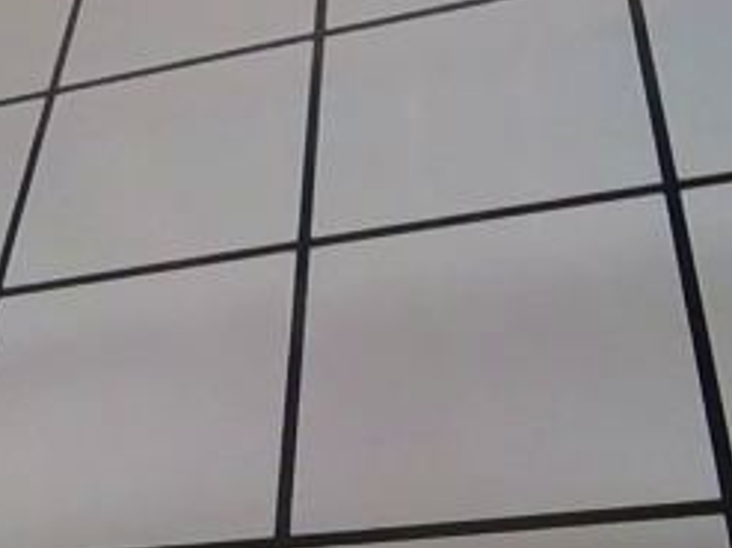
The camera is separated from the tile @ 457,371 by 29 cm.
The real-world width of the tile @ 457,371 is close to 9 cm.
